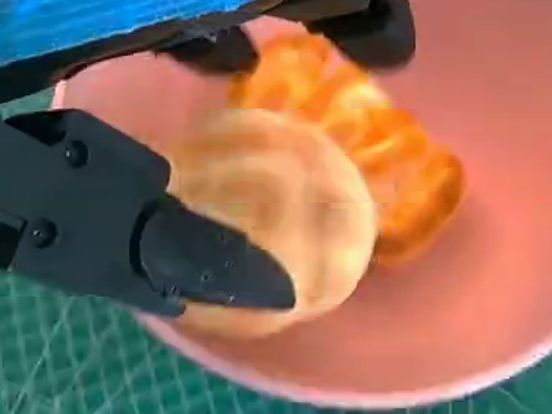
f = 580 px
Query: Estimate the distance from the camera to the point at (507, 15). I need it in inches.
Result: Approximately 9.6 in.
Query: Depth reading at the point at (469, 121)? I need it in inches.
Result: Approximately 10.4 in.
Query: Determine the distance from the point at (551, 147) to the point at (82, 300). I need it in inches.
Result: Approximately 8.4 in.
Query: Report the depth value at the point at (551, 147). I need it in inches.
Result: Approximately 9.3 in.
